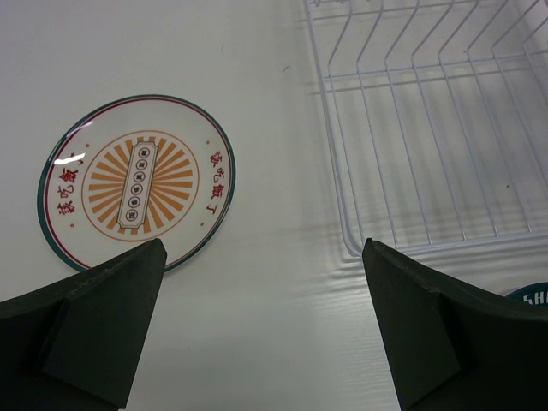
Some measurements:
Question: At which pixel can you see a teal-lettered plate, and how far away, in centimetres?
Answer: (x=533, y=295), 28.6 centimetres

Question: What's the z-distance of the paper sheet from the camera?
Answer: I can't find the paper sheet in this picture.

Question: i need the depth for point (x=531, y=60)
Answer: 38.4 centimetres

